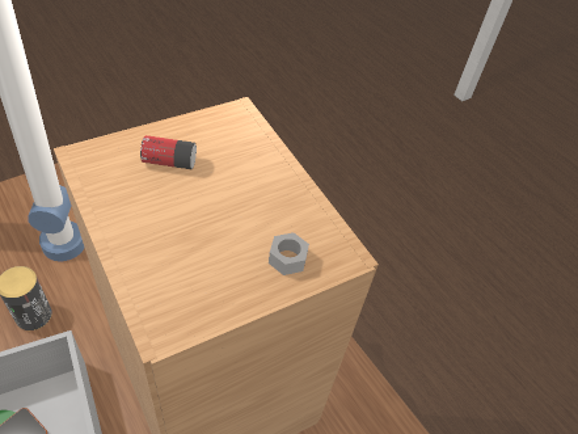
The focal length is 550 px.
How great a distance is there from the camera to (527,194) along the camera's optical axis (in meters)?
2.261

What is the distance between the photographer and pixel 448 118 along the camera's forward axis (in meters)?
2.542

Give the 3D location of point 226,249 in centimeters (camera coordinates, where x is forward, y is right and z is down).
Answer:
(59.8, -6.9, 3.6)

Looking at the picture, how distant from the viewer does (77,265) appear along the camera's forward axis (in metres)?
1.109

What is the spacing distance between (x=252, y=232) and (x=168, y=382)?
7.24 inches

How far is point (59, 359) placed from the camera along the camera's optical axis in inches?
36.05

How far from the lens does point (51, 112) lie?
2320 mm

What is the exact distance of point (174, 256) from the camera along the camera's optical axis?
585mm

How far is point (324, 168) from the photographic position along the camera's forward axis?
225.0 centimetres

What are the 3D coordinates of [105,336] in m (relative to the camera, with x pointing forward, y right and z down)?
(1.012, -0.345, 0.224)

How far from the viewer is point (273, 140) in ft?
2.366
